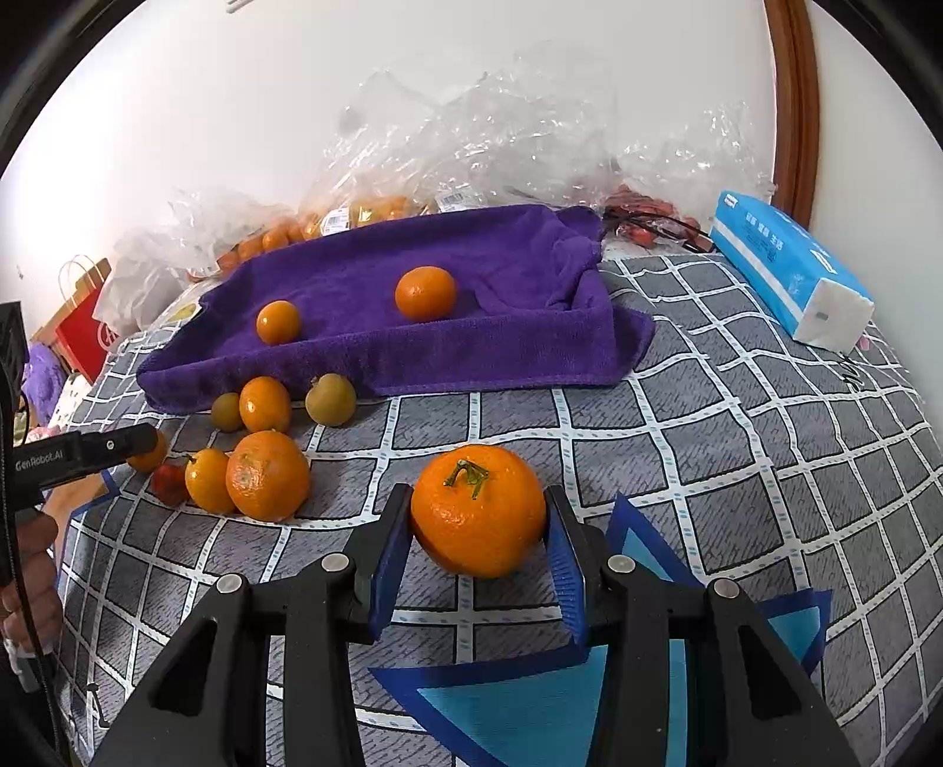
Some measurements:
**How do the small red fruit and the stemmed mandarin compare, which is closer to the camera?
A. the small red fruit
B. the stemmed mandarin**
B.

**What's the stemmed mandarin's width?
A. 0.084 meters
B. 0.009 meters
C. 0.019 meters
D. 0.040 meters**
D.

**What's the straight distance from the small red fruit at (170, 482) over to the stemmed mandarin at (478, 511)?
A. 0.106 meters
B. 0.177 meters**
B.

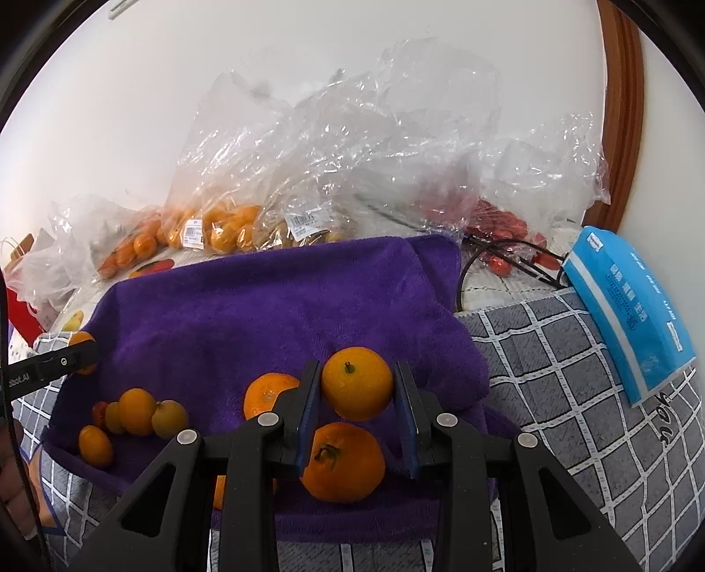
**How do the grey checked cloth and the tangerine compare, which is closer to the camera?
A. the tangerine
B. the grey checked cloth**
A.

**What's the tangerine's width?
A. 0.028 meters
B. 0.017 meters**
A.

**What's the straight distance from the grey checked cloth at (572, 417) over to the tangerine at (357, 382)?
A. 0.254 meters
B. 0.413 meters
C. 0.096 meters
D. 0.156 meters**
D.

